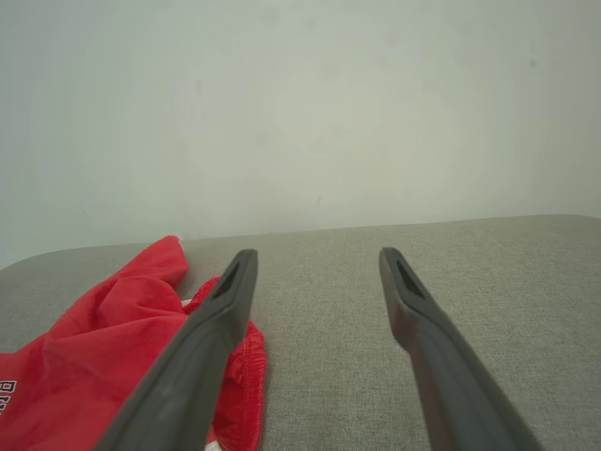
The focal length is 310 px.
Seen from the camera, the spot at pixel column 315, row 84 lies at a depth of 20.4 inches.
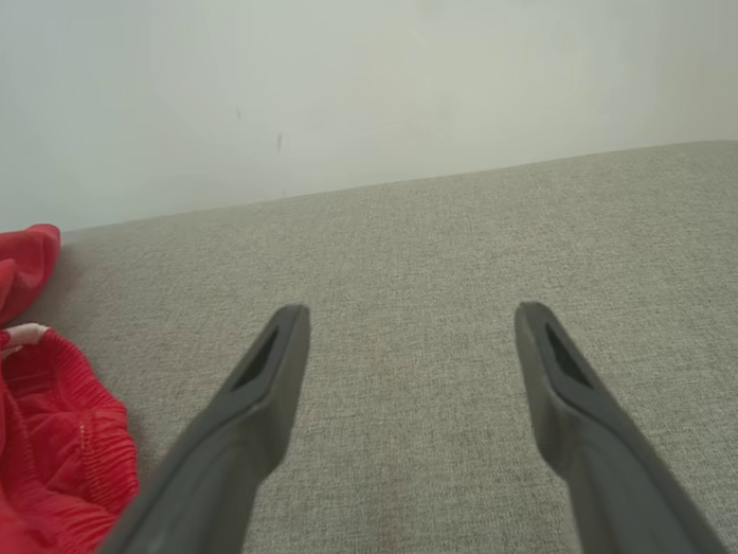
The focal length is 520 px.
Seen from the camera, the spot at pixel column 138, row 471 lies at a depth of 8.2 inches.
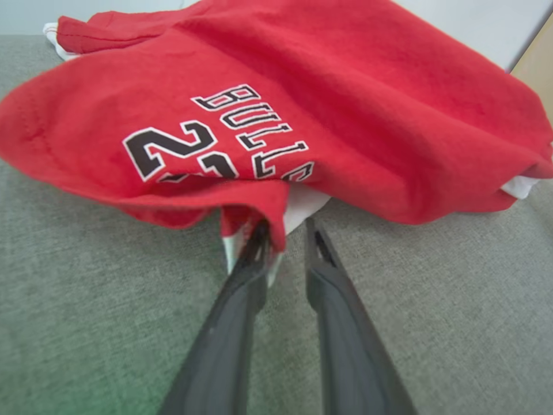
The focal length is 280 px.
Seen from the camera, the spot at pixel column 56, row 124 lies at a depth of 3.7 inches.
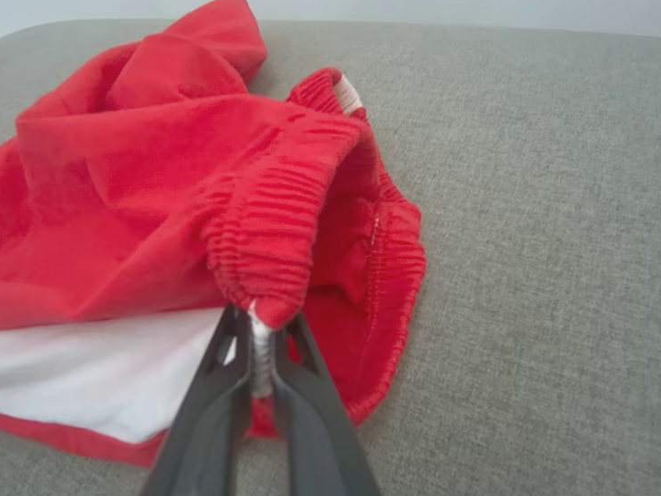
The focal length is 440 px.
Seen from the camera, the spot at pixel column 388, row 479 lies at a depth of 4.8 inches.
